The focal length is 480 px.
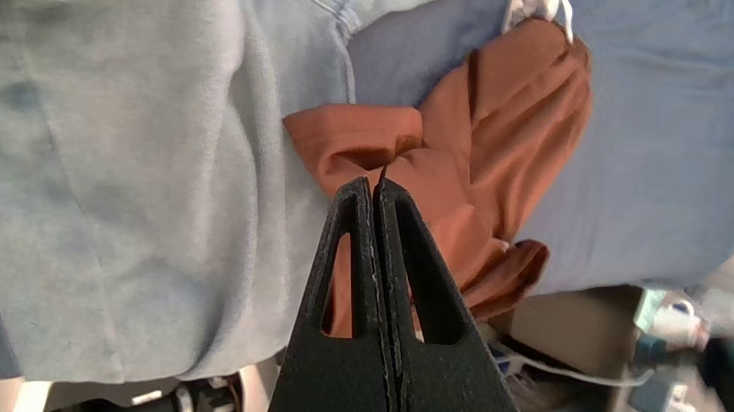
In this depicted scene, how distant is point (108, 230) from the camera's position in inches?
10.16

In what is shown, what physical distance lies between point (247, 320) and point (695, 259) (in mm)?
1158

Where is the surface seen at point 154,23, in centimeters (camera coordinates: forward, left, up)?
(22.6, 10.6, 9.1)

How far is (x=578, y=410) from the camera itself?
136.1cm

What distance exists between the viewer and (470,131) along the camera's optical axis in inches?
17.57

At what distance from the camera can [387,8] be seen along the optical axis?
367mm

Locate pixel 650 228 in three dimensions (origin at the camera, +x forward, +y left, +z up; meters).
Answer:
(0.896, -0.510, -0.041)

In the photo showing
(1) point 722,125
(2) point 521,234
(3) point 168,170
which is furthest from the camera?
(1) point 722,125

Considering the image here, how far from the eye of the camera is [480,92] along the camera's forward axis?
43.6cm

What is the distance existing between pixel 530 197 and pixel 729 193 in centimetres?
89.7

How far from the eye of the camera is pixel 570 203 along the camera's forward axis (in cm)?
67.7

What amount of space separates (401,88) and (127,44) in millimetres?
247

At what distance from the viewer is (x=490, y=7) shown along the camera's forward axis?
1.512 feet

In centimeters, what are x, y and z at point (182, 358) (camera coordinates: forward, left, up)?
(30.7, 12.5, -10.3)

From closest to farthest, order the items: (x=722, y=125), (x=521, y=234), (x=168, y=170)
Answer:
(x=168, y=170) → (x=521, y=234) → (x=722, y=125)

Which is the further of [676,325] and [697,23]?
[676,325]

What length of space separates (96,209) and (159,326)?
0.282 ft

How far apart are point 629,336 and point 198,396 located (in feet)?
3.386

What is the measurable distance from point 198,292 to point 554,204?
0.497 metres

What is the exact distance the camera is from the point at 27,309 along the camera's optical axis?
239mm

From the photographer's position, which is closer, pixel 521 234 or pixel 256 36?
pixel 256 36

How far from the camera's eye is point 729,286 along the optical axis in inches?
51.79
